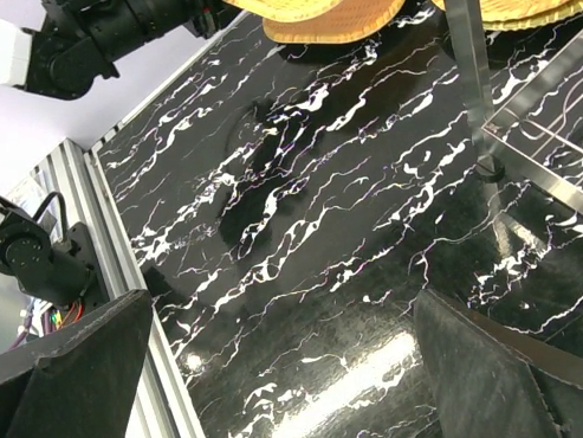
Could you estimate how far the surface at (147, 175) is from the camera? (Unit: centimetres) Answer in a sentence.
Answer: The range from the camera to the surface at (147, 175) is 63.3 cm.
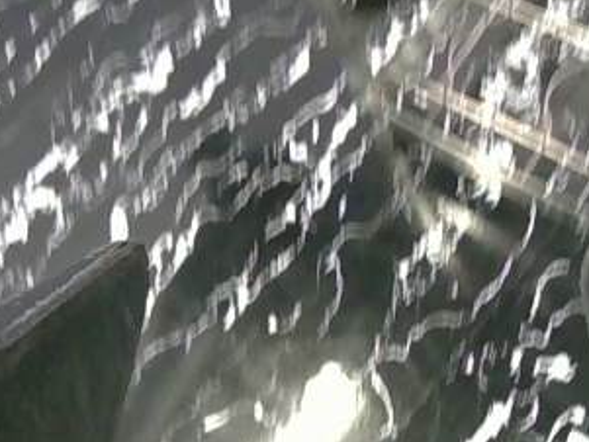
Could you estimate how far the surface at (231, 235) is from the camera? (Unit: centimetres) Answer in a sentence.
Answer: The range from the camera to the surface at (231, 235) is 57.7 cm.
